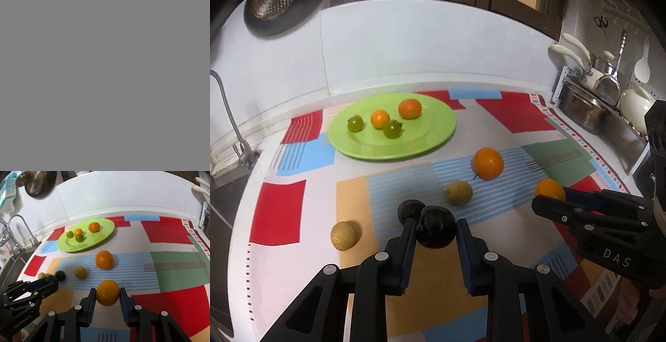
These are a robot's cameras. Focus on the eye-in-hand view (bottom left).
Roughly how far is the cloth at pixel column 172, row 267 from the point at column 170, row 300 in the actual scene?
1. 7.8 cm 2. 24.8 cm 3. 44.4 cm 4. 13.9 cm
1
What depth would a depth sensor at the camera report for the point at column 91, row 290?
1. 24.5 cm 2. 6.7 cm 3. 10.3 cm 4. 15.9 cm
3
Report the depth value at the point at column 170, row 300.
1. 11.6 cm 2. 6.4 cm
1
